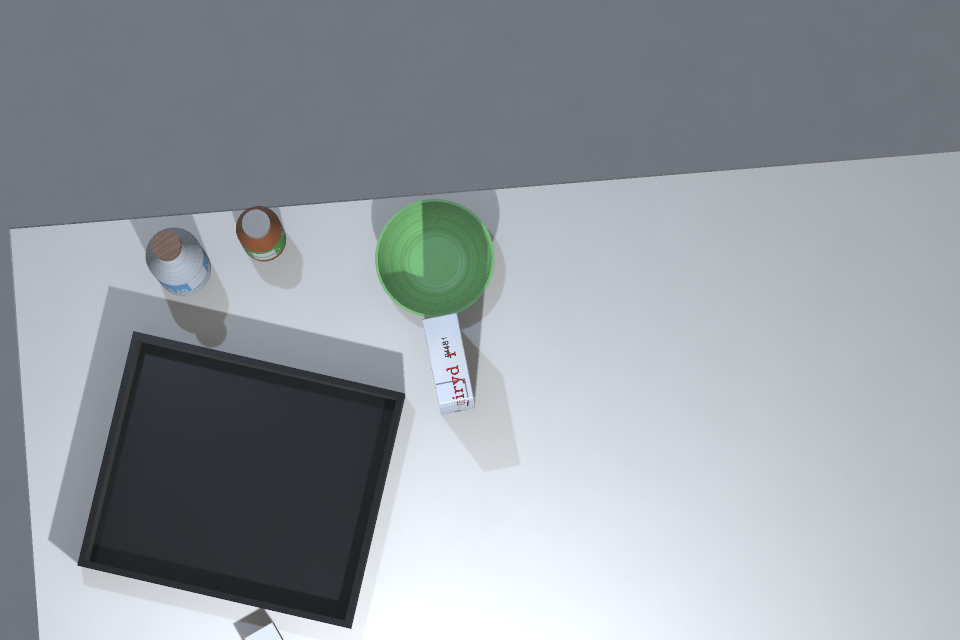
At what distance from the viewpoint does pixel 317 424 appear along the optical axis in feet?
13.464

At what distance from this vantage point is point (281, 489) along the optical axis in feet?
13.442

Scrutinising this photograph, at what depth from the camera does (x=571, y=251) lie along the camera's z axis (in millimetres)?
4124

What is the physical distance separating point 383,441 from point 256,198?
1.001 meters

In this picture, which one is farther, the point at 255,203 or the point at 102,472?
the point at 255,203

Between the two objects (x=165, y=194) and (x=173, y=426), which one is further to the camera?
(x=165, y=194)

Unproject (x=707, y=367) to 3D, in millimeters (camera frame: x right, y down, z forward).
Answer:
(250, 52, 4112)

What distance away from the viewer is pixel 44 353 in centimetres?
411.5

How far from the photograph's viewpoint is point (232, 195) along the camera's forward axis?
198.37 inches

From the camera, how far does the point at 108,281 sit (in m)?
4.123

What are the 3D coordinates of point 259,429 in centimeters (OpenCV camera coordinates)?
(-24.2, 12.0, 410.4)

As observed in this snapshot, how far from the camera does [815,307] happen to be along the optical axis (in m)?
4.118

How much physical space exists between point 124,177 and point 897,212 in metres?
1.312

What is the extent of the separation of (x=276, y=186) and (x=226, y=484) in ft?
3.307

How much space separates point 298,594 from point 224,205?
1064 millimetres

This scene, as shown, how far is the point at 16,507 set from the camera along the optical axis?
16.402ft
